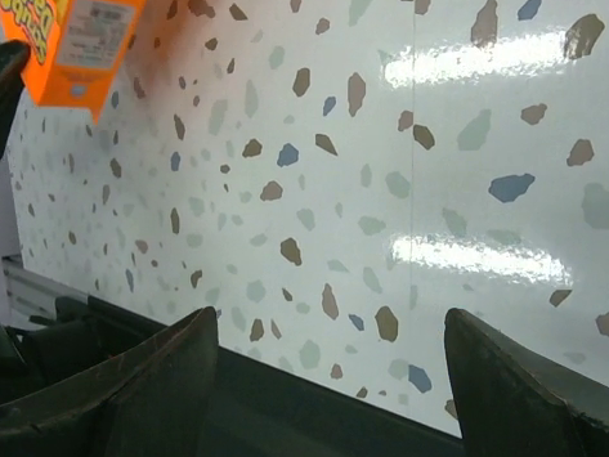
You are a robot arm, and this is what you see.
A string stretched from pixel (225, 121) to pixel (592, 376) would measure 25.4 centimetres.
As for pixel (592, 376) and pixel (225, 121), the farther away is pixel (225, 121).
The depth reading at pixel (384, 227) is 25.6 centimetres.
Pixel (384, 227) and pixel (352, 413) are 11.2 centimetres apart.
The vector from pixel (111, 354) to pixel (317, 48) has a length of 35.2 centimetres.
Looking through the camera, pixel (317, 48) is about 27.3 centimetres away.
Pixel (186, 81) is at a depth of 36.1 centimetres.
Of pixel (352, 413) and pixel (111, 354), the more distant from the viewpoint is pixel (111, 354).
